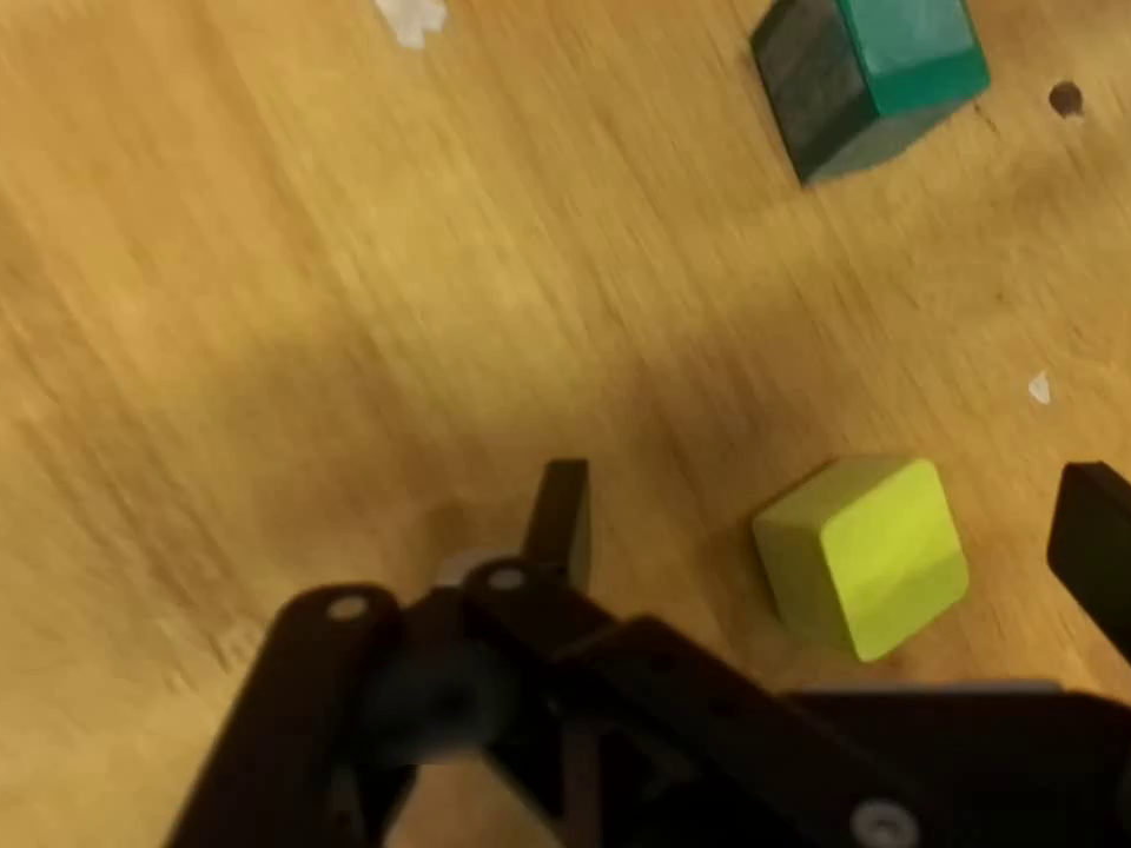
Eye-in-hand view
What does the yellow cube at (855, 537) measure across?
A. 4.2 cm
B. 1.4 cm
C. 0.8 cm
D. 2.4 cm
A. 4.2 cm
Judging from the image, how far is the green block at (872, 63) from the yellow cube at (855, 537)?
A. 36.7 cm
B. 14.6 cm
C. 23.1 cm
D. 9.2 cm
D. 9.2 cm
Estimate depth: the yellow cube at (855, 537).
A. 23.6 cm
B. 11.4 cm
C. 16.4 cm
C. 16.4 cm
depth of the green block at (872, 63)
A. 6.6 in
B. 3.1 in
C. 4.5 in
A. 6.6 in
